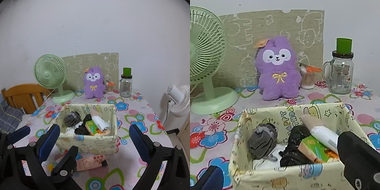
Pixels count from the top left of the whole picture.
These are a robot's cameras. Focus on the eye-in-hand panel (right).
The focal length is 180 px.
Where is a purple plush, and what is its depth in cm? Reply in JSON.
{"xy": [277, 70], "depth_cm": 54.4}
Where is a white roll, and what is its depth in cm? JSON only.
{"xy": [324, 134], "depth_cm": 27.8}
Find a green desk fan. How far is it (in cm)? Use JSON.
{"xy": [190, 52], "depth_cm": 36.4}
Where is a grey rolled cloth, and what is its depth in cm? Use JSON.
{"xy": [263, 140], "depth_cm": 29.3}
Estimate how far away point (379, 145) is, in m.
0.376
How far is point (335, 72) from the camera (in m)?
0.570
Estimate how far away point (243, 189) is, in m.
0.205
